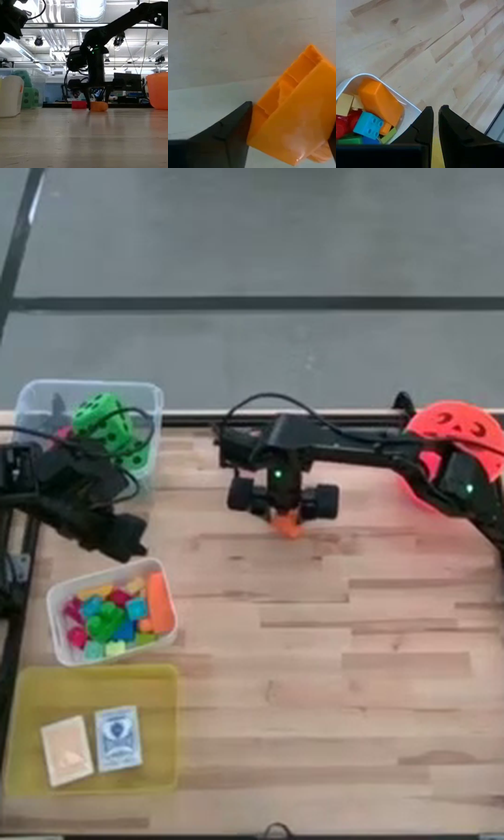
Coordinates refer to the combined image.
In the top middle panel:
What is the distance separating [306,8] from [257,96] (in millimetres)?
64

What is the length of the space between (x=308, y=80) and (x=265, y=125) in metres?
0.034

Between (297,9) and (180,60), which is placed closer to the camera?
(297,9)

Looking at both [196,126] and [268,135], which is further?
[196,126]

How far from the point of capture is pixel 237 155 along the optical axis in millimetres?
74

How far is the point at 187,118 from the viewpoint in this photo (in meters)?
0.124

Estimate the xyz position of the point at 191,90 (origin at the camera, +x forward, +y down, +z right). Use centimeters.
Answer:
(11.2, 0.5, -4.1)

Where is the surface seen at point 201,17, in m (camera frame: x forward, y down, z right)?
(0.089, -0.037, -0.028)

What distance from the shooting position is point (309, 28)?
0.085 m

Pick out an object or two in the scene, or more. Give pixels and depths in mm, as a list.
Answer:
- orange block (299, 112): 80 mm

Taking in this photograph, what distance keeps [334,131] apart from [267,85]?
50 mm

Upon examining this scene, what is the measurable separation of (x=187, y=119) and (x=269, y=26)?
0.093 meters

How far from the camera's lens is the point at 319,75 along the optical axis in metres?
0.074

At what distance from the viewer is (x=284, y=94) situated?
8.7 centimetres

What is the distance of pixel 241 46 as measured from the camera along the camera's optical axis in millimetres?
95

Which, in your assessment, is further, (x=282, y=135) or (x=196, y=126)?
(x=196, y=126)

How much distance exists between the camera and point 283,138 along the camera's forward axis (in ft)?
0.284

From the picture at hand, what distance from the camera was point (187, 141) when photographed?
0.131ft
